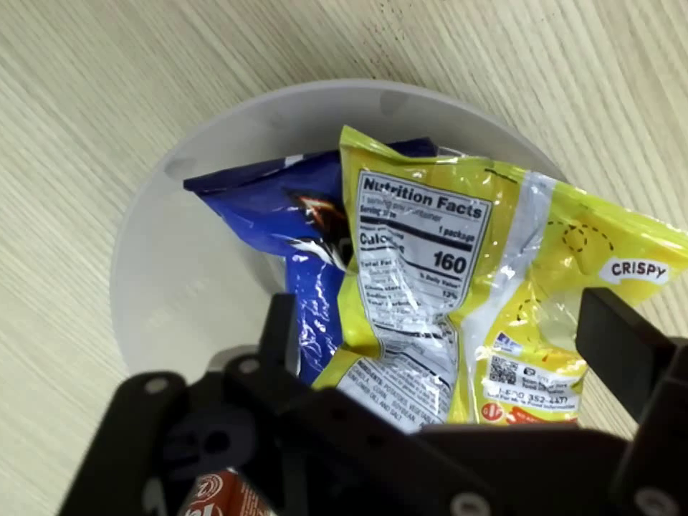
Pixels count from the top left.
- the crinkled yellow chip bag at pixel (415, 243) camera range: 19.3cm.
- depth of the point at (620, 91): 25.0cm.
- viewer distance to the point at (155, 99): 25.8cm.
- distance camera to the point at (400, 479): 7.5cm.
- the point at (164, 393) distance from viewpoint: 10.4cm.
- estimated depth of the point at (530, 311): 19.5cm.
